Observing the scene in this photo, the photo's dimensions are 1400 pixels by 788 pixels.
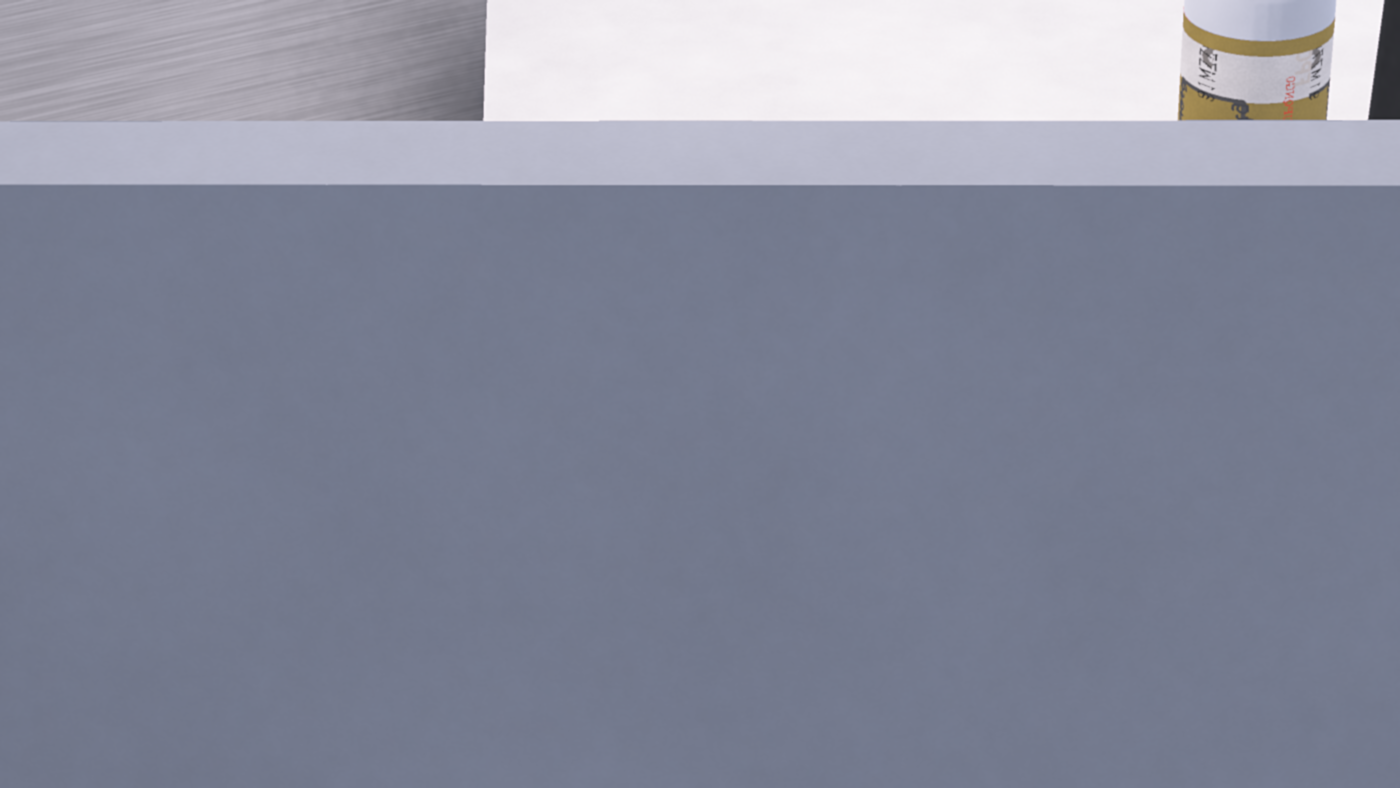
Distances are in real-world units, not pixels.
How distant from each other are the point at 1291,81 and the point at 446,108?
28.5cm

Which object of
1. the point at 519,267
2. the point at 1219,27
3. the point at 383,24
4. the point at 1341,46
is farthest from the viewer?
the point at 1341,46

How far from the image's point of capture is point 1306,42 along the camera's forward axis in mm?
936

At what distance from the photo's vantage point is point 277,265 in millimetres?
394

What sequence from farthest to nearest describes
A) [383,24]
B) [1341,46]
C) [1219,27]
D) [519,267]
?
[1341,46] → [1219,27] → [383,24] → [519,267]

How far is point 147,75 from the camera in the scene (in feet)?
2.592

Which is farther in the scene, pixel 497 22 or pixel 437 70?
pixel 497 22

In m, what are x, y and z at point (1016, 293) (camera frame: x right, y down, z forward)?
(0.043, -0.014, 0.388)

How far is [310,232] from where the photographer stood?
0.391m

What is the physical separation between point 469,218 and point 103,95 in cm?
42.5

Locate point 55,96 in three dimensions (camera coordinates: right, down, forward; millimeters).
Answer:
(-175, -81, 781)

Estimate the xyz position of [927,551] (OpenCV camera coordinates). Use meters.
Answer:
(0.032, 0.022, 0.410)

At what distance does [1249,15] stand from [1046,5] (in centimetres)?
24.4

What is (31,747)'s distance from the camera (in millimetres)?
440

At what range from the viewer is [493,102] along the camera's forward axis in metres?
1.106

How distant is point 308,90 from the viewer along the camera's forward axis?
819mm

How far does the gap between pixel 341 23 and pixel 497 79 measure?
31.7cm

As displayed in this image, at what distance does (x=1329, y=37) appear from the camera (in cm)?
94.5

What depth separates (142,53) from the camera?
78.4 cm

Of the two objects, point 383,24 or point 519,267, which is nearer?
point 519,267

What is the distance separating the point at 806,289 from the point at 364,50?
1.477 ft

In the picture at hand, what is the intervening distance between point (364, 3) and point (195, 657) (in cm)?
40.7

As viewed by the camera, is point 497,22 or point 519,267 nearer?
point 519,267
